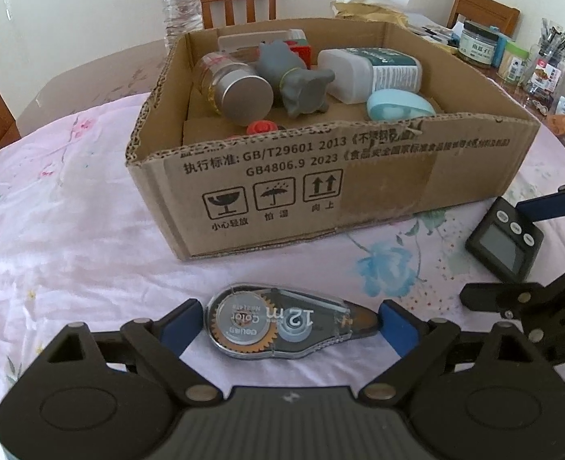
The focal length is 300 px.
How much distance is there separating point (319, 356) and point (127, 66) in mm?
505

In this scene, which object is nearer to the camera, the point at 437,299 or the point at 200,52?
the point at 437,299

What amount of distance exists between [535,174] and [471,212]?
127mm

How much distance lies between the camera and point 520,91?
1.192ft

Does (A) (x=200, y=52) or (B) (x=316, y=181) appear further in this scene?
(A) (x=200, y=52)

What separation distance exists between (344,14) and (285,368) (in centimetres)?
51.1

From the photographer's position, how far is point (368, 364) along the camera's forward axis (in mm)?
134

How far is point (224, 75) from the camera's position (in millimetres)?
197

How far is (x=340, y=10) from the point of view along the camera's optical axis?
0.402 m

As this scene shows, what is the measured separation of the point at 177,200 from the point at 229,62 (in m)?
0.137

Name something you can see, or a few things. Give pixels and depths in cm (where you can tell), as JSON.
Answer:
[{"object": "clear correction-tape dispenser", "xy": [290, 327]}, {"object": "cardboard box", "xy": [334, 187], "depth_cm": 14.9}]

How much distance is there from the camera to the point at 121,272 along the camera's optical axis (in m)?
0.166

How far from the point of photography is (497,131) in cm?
13.7

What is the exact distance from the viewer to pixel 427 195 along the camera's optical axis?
0.561ft

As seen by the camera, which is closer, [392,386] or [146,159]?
[392,386]

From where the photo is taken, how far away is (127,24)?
2.834 ft

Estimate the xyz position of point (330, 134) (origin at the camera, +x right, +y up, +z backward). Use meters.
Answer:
(0.020, 0.040, -0.122)

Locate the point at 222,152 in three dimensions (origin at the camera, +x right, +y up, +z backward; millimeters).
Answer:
(-24, 31, -118)
